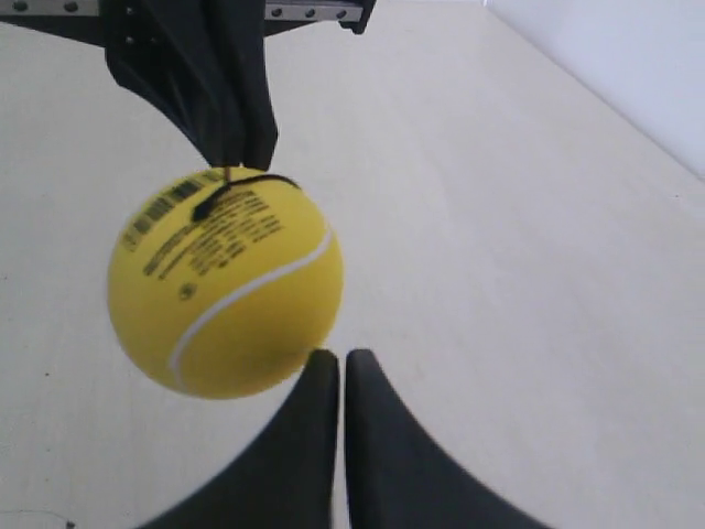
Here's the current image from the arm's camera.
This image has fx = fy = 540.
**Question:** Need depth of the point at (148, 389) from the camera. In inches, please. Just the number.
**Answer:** 10.7

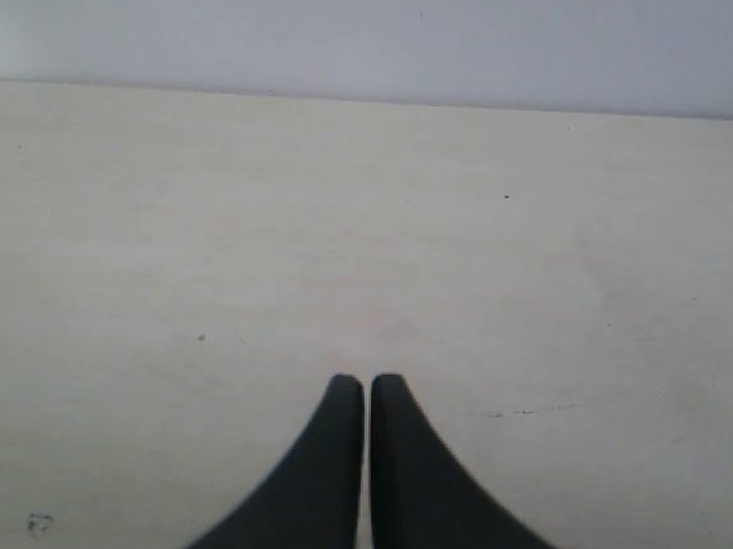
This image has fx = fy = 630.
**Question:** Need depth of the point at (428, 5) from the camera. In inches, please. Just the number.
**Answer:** 23.2

